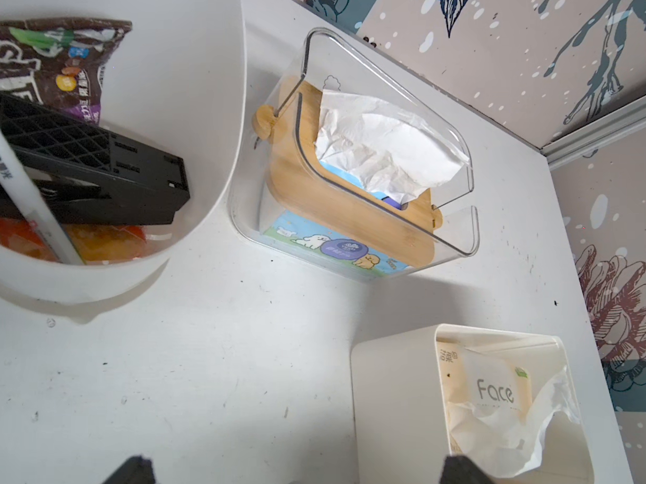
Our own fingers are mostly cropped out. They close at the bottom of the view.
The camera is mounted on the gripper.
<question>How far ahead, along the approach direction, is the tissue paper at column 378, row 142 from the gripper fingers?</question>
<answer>210 millimetres</answer>
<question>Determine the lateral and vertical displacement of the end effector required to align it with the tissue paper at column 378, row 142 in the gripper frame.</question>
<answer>57 millimetres right, then 49 millimetres up</answer>
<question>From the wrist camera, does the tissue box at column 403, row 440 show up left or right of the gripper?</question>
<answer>right</answer>
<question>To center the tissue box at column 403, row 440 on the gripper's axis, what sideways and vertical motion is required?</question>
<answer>75 millimetres right, then 132 millimetres down</answer>
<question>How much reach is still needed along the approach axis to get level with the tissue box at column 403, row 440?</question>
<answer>115 millimetres</answer>
